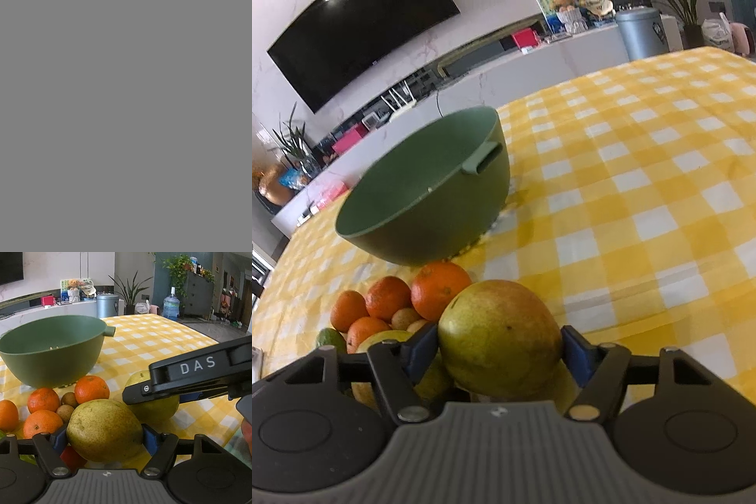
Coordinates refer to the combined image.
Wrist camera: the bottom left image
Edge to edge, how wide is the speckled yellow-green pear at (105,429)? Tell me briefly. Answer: To grasp the speckled yellow-green pear at (105,429), the gripper must open about 6.4 cm.
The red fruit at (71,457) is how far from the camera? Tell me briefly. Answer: In camera coordinates, the red fruit at (71,457) has a depth of 13.4 cm.
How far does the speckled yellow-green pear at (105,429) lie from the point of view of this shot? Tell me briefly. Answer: The speckled yellow-green pear at (105,429) appears at a camera distance of 11.2 cm.
